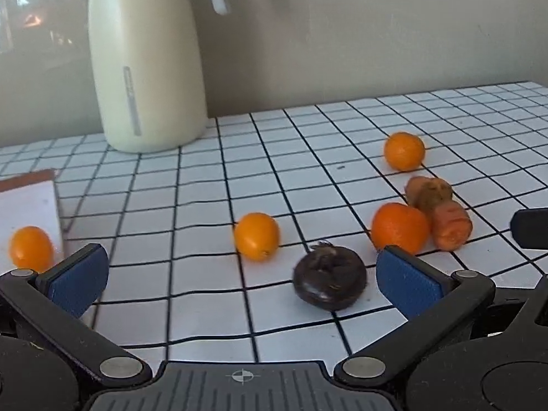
With respect to the cream thermos jug located at column 143, row 36, is the small orange located at column 257, row 231 on the right or the left as seen in the photo?

right

Left or right: which way does the dark fruit located at column 331, row 277 travel to reach the cream thermos jug located at column 143, row 36 in this shot?

left

Would the gripper, opening to 1 cm, be too small for the small orange located at column 257, row 231?

yes

Which way does the cream thermos jug located at column 143, row 36 need to move relative to the camera to reach the dark fruit located at column 331, row 277, farther or closer?

closer

Which way, closer to the camera or farther from it, must the small orange located at column 257, row 231 be carried to arrive at the cream thermos jug located at column 143, row 36?

farther

